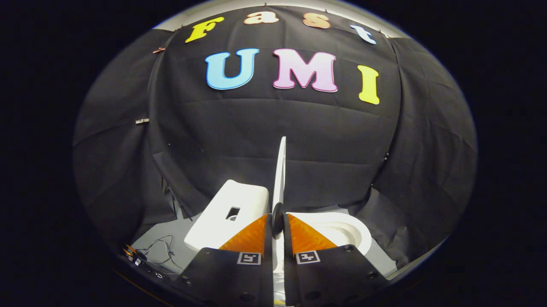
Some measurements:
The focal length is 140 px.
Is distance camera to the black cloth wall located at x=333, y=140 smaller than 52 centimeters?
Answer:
nope
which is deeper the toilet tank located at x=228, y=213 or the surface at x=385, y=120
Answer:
The surface at x=385, y=120 lies farther out.
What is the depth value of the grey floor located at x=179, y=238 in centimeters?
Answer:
Looks like 73.2 centimeters.
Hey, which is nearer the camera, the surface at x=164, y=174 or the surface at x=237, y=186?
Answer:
the surface at x=237, y=186
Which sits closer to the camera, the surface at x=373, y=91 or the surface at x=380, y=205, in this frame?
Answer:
Closer: the surface at x=373, y=91
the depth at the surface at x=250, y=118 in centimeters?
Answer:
It's about 79.1 centimeters away.
